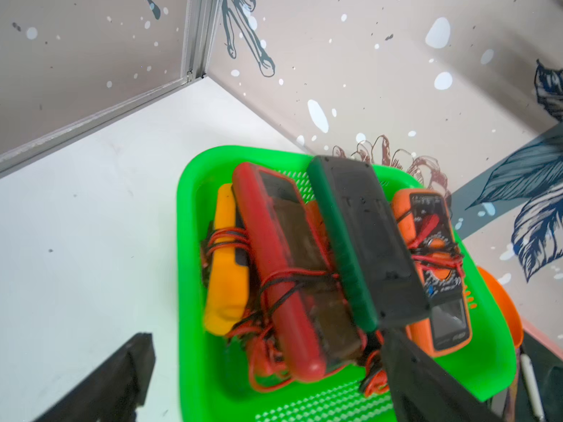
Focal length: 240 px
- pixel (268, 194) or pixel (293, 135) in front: pixel (268, 194)
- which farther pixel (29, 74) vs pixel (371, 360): pixel (29, 74)
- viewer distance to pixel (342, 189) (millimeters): 256
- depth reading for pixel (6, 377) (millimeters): 180
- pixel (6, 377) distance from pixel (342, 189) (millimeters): 321
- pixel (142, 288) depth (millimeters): 248
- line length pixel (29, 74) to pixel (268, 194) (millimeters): 318
